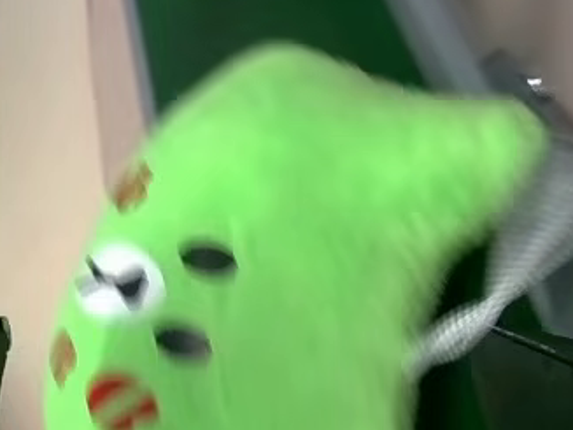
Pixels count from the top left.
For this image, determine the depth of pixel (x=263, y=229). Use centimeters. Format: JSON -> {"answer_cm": 11.5}
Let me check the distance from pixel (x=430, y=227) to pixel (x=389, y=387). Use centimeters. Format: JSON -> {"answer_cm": 2.6}
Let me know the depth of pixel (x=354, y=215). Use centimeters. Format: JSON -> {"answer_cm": 11.5}
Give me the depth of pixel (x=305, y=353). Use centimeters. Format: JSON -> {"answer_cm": 11.1}
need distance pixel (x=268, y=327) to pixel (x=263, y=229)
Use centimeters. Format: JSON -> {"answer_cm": 1.6}
